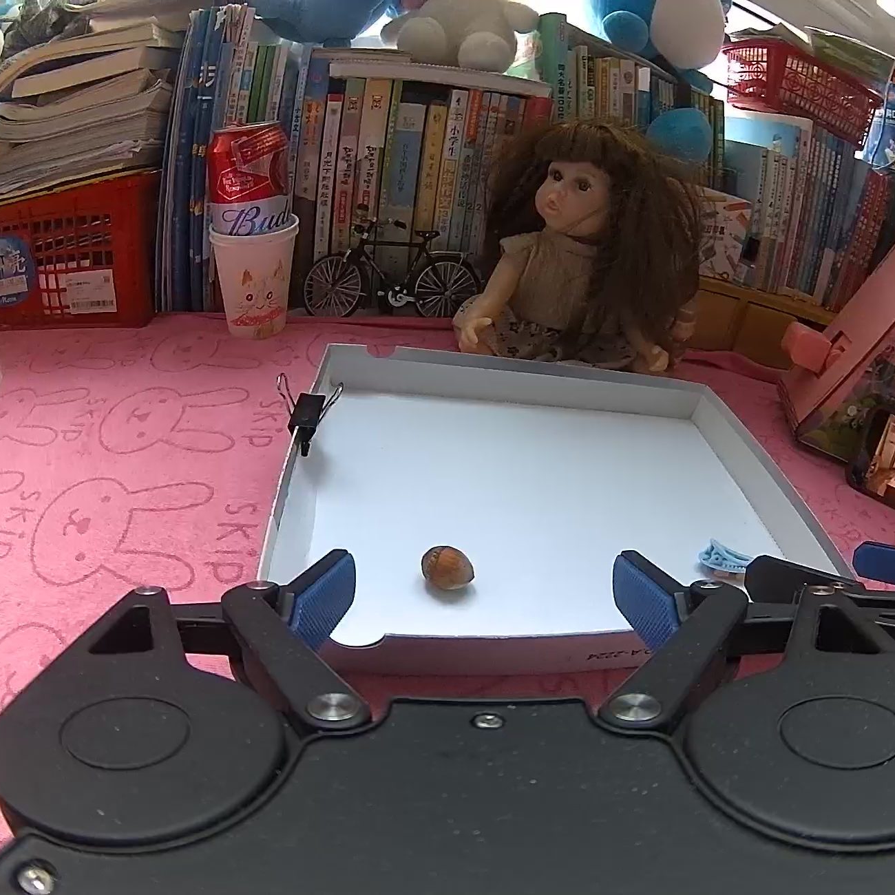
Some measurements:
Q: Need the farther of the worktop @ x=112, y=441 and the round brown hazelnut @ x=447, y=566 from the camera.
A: The worktop is further away.
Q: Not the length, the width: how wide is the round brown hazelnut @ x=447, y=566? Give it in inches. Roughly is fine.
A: Something like 1 inch.
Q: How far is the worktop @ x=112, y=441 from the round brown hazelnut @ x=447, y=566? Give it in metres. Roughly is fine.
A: Close to 0.23 metres.
